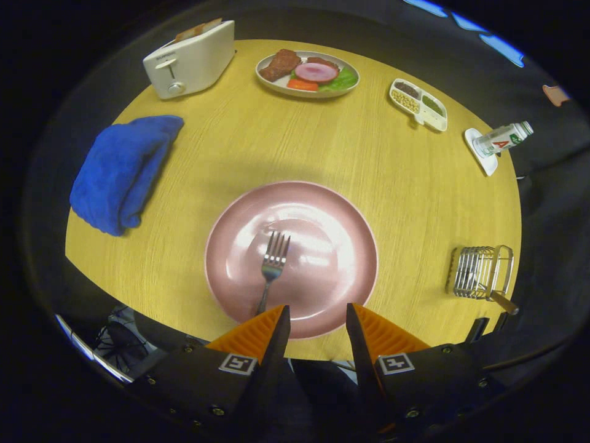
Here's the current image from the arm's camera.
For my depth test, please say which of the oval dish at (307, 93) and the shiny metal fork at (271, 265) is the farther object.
The oval dish.

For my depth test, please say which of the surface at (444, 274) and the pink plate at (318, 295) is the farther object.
The surface at (444, 274).

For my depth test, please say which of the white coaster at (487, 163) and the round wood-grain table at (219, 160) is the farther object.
The white coaster.

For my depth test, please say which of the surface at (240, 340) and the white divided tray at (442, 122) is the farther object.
The white divided tray at (442, 122).

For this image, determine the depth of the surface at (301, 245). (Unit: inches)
9.8 inches.

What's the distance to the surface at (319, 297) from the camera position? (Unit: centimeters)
24.1 centimeters.

